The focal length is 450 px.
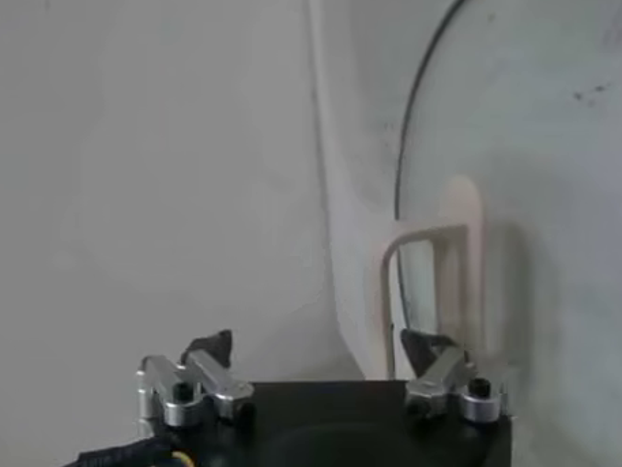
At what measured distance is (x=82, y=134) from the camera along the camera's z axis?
0.56 m

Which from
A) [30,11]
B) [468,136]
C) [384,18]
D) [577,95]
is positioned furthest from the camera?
[30,11]

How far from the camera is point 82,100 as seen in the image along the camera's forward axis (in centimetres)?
55.6

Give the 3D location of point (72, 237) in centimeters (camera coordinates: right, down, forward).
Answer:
(-32.4, 0.6, 59.3)

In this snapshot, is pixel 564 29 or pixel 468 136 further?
pixel 468 136

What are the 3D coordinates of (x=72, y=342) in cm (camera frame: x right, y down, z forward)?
(-34.3, 15.6, 62.6)

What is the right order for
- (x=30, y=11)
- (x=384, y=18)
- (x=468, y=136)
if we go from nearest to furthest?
(x=468, y=136) < (x=384, y=18) < (x=30, y=11)

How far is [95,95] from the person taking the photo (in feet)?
1.83

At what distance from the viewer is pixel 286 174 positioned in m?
0.62

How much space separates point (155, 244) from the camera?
0.61 meters

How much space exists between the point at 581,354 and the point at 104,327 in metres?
0.61

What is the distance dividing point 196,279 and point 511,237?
1.642 feet

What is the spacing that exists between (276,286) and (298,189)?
0.474ft

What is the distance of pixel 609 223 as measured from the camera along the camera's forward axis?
6.03 inches

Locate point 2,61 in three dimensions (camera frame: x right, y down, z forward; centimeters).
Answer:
(-38.1, -21.1, 53.1)

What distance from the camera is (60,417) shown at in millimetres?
649

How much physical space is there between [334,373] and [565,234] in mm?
573

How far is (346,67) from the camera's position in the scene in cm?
43.9

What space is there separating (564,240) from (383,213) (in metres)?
0.21

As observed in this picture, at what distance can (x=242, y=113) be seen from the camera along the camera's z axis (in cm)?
59.1

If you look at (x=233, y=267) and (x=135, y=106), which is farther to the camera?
(x=233, y=267)

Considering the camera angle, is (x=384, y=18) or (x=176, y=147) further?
(x=176, y=147)

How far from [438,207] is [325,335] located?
0.45m
